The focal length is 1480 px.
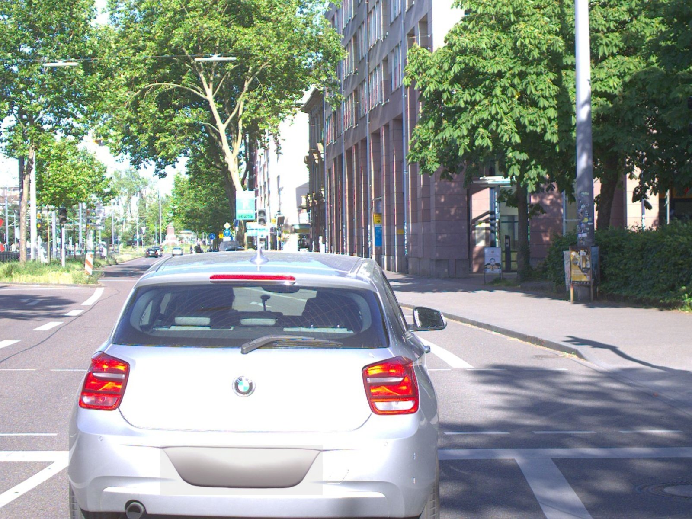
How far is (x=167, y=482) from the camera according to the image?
22.2 feet

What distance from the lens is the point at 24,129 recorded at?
6309cm

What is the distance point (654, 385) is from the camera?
15921 mm

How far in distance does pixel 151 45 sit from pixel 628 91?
4686 centimetres

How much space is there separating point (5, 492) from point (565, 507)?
129 inches

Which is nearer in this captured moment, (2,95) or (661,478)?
(661,478)

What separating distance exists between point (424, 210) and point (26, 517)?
5794 cm

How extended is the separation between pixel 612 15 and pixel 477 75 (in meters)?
4.02

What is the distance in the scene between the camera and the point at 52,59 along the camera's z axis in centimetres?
6030

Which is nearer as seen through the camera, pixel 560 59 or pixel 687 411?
pixel 687 411

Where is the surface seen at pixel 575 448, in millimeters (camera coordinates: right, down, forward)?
(1706, 1395, 11061)

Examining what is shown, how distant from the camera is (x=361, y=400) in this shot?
6.44 metres

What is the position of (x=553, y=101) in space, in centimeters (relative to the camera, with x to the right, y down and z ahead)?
(494, -373, 3536)

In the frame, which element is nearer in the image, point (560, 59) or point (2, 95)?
point (560, 59)

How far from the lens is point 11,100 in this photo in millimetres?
58817

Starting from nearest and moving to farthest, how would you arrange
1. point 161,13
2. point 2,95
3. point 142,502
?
point 142,502 → point 2,95 → point 161,13

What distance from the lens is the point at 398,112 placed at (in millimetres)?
74124

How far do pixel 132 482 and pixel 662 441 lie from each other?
611cm

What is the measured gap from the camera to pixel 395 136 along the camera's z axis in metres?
75.0

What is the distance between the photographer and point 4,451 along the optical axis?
10.5 meters

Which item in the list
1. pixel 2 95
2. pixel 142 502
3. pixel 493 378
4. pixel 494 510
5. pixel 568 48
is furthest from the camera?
pixel 2 95

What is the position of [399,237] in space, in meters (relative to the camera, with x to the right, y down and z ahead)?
(2.71, -1.12, 74.87)

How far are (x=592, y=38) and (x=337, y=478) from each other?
2837 centimetres
